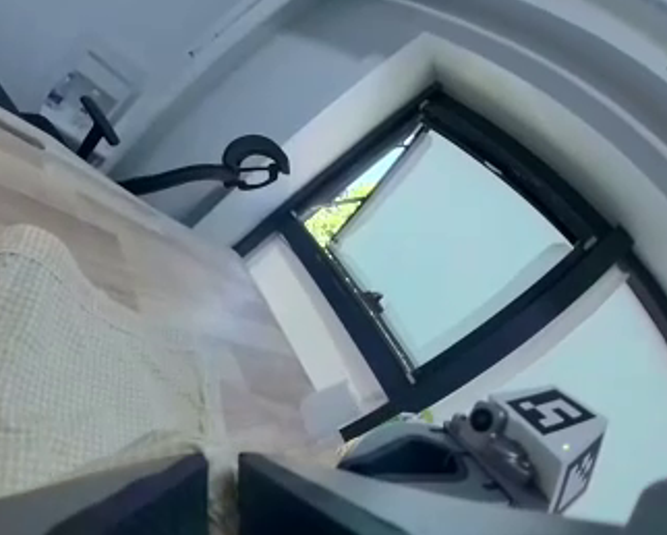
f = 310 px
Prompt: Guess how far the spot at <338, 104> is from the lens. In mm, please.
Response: 1130 millimetres

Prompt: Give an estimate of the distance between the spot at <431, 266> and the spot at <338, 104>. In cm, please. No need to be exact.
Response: 73 centimetres

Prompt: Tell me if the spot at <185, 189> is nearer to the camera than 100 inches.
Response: yes

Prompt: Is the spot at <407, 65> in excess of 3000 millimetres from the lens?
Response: no

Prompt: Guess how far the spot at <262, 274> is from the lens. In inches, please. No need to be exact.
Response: 53 inches

